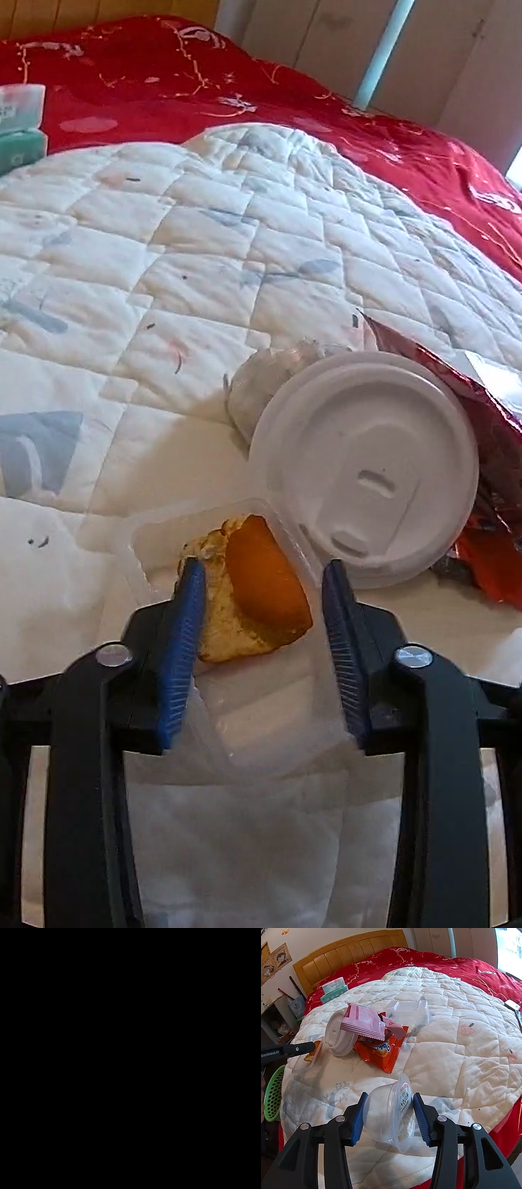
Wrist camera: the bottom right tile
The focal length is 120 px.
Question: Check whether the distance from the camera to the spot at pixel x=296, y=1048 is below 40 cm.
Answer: yes

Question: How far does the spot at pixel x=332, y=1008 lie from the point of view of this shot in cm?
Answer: The spot at pixel x=332, y=1008 is at a depth of 41.1 cm.

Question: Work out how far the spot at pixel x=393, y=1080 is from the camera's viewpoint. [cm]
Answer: The picture puts the spot at pixel x=393, y=1080 at a depth of 16.2 cm.

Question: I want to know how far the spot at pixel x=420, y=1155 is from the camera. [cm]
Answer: The distance from the camera to the spot at pixel x=420, y=1155 is 9.2 cm.

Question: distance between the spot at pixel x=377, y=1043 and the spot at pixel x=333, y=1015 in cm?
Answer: The actual distance between the spot at pixel x=377, y=1043 and the spot at pixel x=333, y=1015 is close to 11.4 cm.

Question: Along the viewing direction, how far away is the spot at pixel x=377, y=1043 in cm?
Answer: The spot at pixel x=377, y=1043 is at a depth of 17.5 cm.

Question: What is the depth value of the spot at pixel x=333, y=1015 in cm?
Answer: Relative to the camera, the spot at pixel x=333, y=1015 sits at a depth of 20.8 cm.

